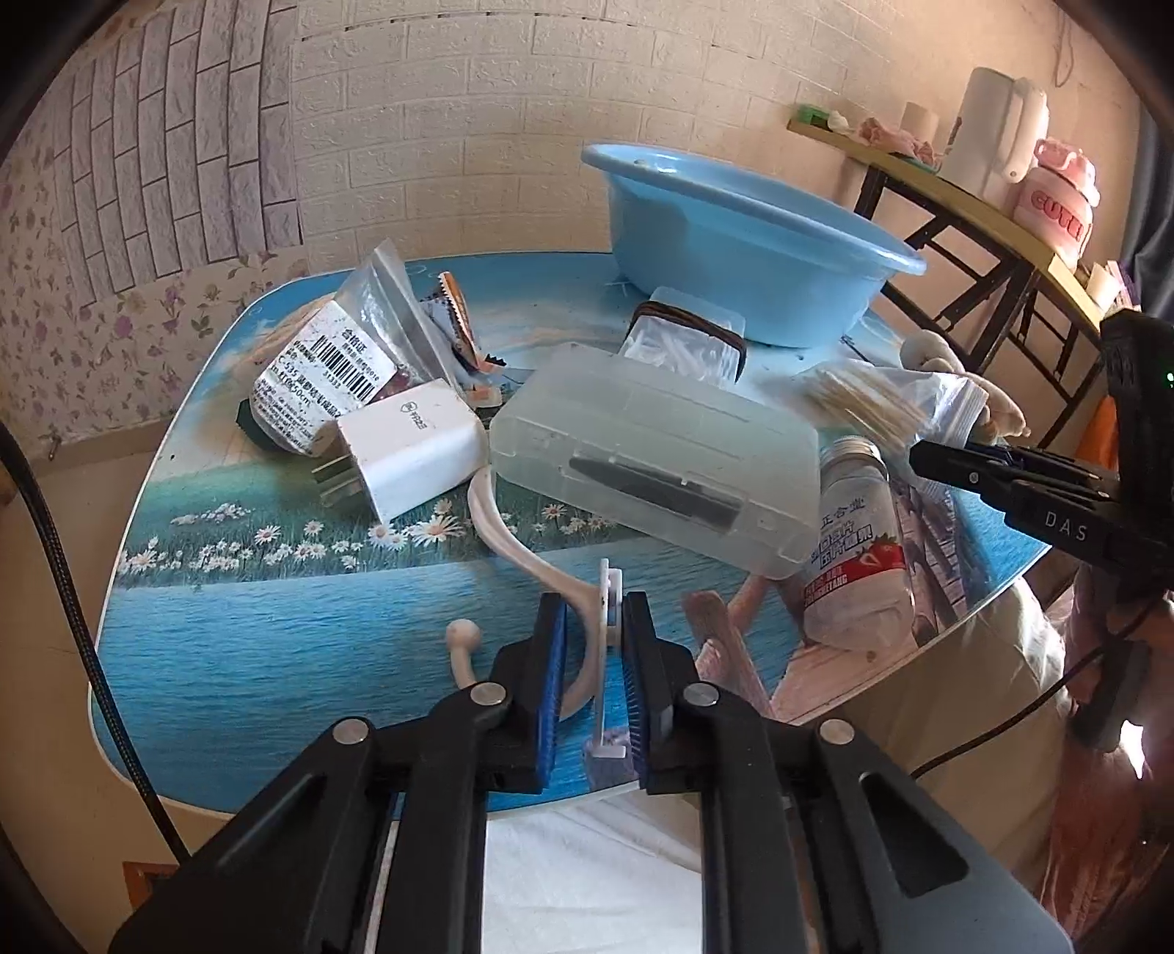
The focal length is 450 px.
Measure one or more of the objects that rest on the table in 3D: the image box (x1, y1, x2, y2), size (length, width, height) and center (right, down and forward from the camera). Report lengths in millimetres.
1. white power adapter: [337, 380, 488, 524]; [43, 36, 26]; [-60, -7, 148] mm
2. small clear plastic box: [489, 344, 820, 579]; [107, 56, 31]; [26, -6, 157] mm

